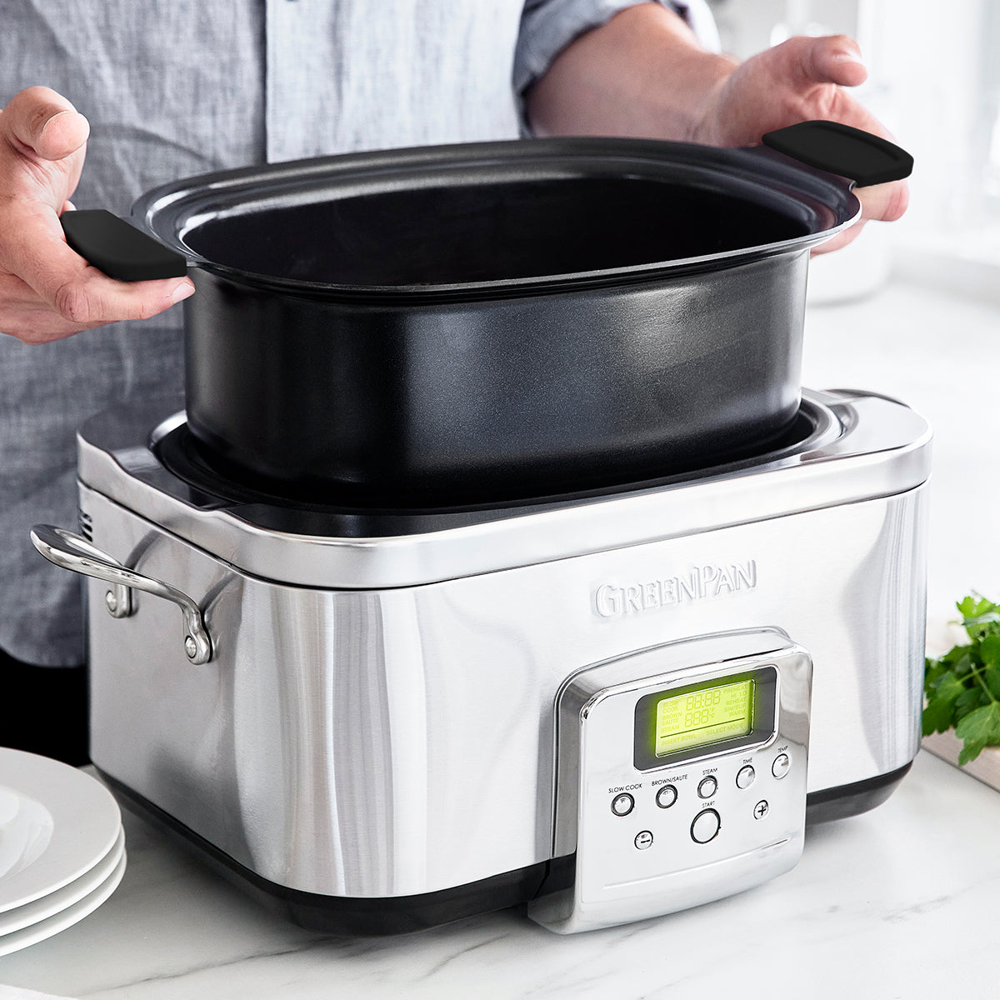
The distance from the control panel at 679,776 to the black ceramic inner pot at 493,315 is 23.4 cm.
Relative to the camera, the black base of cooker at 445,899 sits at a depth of 96.2 cm.
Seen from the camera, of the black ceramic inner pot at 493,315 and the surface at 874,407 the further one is the surface at 874,407.
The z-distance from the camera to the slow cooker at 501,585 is 92.9 cm.
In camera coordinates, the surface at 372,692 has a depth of 92.3 cm.
